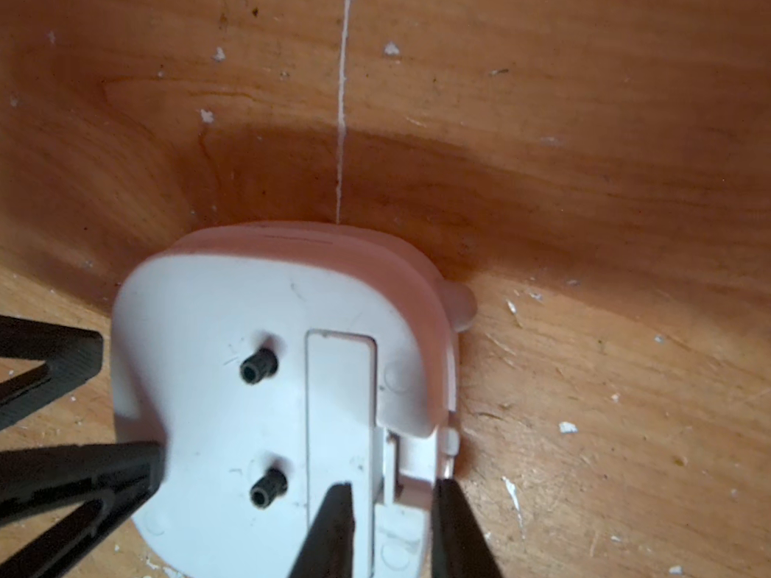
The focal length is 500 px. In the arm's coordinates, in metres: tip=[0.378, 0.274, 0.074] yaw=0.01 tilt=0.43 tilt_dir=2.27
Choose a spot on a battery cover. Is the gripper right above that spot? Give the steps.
Battery cover: pixel (341, 409)
Where the gripper would land: (426, 443)
Error right in the image ≈ -0.020 m
Error up in the image ≈ 0.007 m
Image right, in the arm's axes = (cos(yaw), sin(yaw)) = (cos(0.01), sin(0.01)) = (1.000, 0.010)
Image up, in the arm's axes = (-sin(yaw), cos(yaw)) = (-0.010, 1.000)
Move = error right · image right + error up · image up = -0.020 · (1.000, 0.010) + 0.007 · (-0.010, 1.000) = (-0.020, 0.007) m
Goal = tip + move = (0.378, 0.274) + (-0.020, 0.007) = (0.358, 0.281) m
Length of the move = √((-0.020)² + 0.007²) = 0.021 m
Lined up (within 0.02 m)? 0.021 ≥ 0.02, so no
